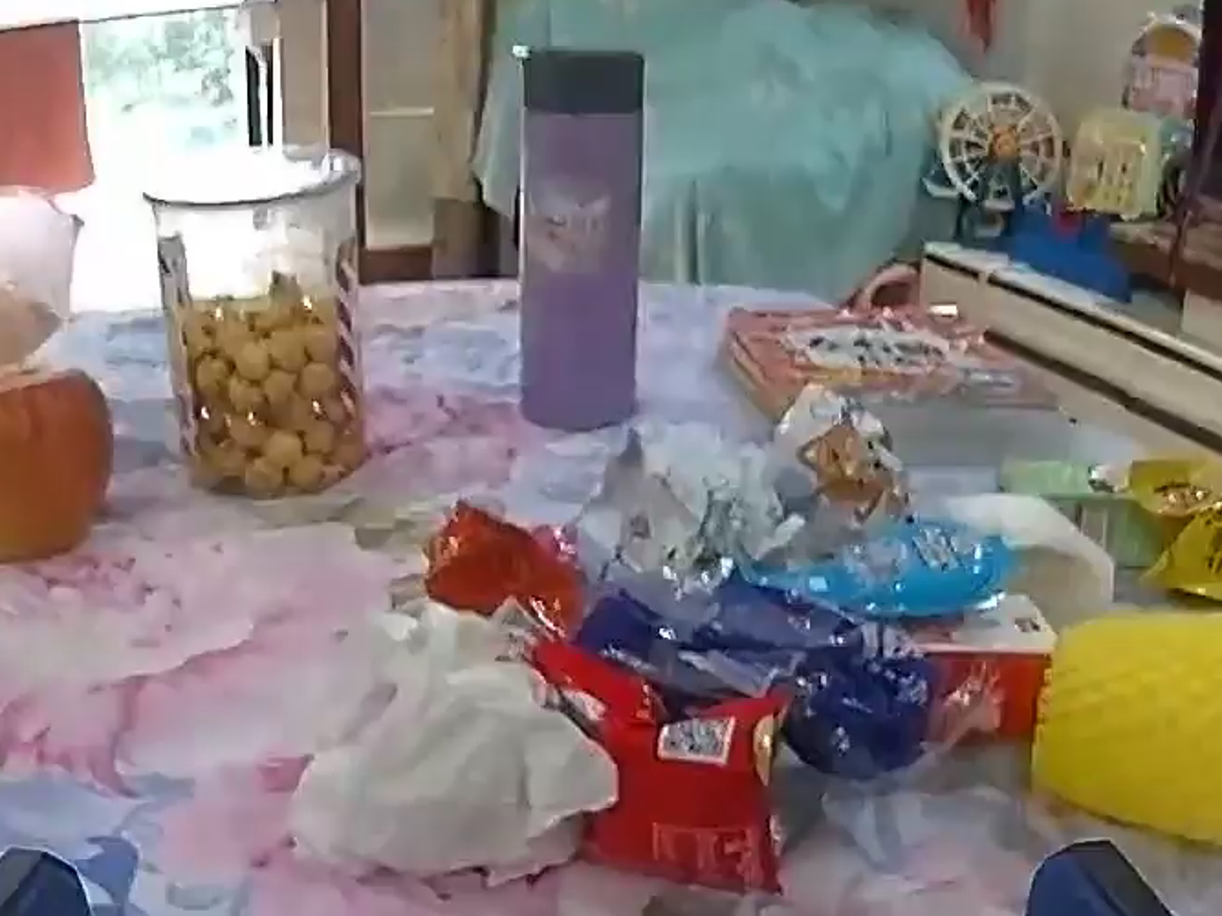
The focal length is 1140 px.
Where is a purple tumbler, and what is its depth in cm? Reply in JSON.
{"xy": [581, 99], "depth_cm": 51.8}
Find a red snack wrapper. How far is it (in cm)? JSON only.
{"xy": [693, 817], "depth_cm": 26.8}
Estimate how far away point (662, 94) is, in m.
2.042
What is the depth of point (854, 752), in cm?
28.4
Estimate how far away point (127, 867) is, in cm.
28.7
